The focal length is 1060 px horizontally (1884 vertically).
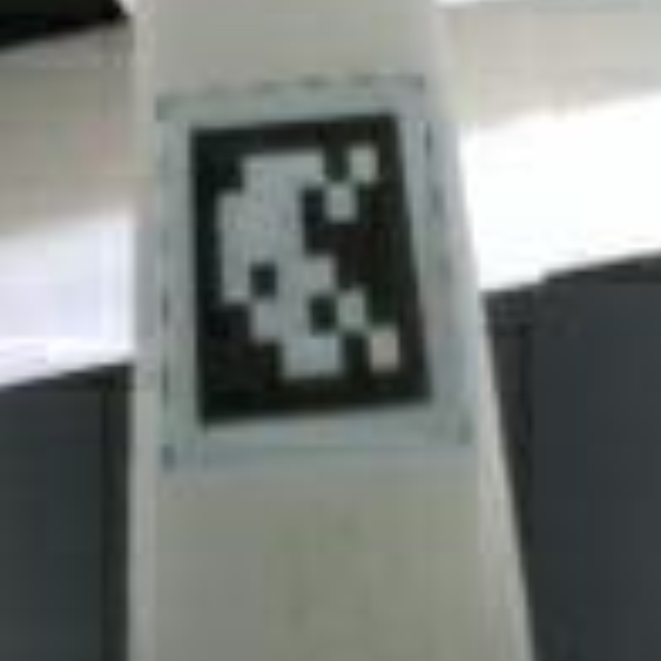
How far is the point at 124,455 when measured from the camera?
251 millimetres

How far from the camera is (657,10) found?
17.2 centimetres

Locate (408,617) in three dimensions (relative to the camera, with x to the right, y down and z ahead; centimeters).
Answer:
(0.6, 1.2, 8.1)

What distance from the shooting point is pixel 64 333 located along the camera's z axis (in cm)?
18.9

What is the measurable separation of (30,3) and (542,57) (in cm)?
9.4

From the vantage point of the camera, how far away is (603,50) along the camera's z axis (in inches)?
6.81

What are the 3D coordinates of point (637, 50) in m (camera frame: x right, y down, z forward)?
(0.048, -0.025, 0.173)

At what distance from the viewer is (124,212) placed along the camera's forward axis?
0.180 metres

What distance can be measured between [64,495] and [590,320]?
0.125 m

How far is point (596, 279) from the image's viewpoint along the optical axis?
0.234m

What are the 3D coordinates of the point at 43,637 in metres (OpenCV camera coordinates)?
(-0.076, 0.046, 0.279)

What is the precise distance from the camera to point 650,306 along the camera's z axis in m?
0.237

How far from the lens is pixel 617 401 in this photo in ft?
0.819

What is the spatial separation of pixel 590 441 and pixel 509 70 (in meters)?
0.096

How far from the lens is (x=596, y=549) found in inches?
10.72
